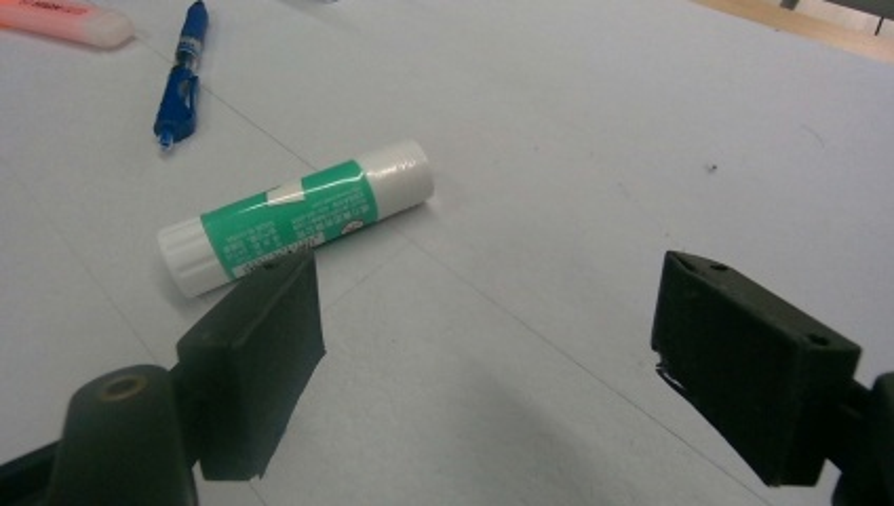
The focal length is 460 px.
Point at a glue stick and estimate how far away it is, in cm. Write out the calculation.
Location: (298, 213)
Opposite edges: (168, 266), (431, 169)
Span in pixels = √((431 - 168)² + (266 - 169)²) = 280 px
Real span ≈ 9.6 cm
Depth = focal length · real span / span in pixels = 460 · 9.6 / 280 = 15.8 cm
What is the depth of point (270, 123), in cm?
22.5
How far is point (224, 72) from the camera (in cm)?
25.2
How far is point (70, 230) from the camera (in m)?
0.18
